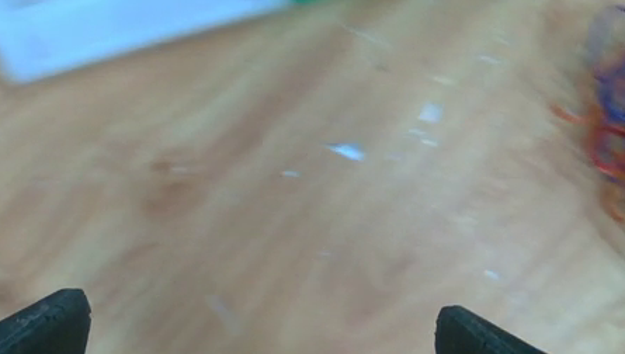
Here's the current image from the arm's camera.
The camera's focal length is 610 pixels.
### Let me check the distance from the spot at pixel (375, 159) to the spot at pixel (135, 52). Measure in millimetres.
121 millimeters

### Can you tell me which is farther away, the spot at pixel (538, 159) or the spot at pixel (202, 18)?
The spot at pixel (538, 159)

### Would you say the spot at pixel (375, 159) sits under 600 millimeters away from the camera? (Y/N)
Y

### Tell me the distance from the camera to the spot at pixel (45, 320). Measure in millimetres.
116 millimeters

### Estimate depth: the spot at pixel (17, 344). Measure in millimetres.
102 millimeters

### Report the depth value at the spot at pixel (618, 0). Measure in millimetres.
306 millimeters

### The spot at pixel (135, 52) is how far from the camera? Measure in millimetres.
279 millimeters

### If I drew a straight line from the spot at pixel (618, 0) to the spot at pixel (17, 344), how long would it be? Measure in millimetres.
305 millimeters

